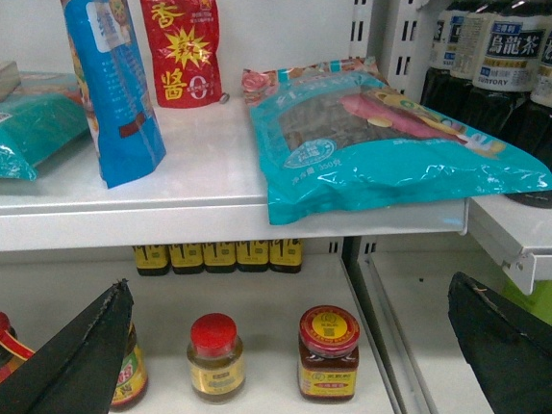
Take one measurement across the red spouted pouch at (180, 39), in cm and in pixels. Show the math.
Physical span: about 9.4 cm
Edges: (149, 45), (219, 33)
Apparent span = sqrt((219 - 149)^2 + (45 - 33)^2) = 71 px
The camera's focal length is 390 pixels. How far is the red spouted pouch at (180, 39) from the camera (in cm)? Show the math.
Depth = focal length * physical span / apparent span = 390 * 9.4 / 71 = 51.6 cm
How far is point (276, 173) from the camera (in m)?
0.305
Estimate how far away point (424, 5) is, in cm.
53.4
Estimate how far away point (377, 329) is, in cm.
64.5
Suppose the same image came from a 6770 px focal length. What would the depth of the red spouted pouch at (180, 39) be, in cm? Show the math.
Depth = focal length * physical span / apparent span = 6770 * 9.4 / 71 = 896.3 cm
